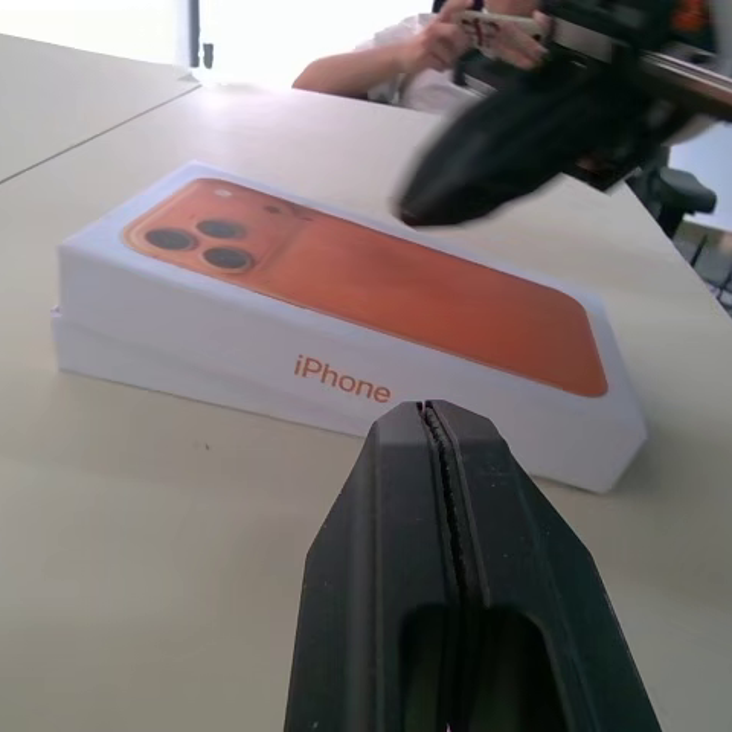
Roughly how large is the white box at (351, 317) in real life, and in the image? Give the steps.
Physical size ~ 18.1 cm
Endpoints: (60, 250), (629, 382)
Size in pixels = sqrt((629 - 60)**2 + (382 - 250)**2) = 584 px
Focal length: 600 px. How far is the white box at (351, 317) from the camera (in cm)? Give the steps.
Distance from the camera = focal length * physical size / size in pixels = 600 * 18.1 / 584 = 18.6 cm
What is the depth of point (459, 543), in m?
0.062
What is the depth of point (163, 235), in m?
0.195
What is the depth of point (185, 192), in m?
0.226
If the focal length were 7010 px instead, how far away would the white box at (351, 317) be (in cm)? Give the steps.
Distance from the camera = focal length * physical size / size in pixels = 7010 * 18.1 / 584 = 217.3 cm
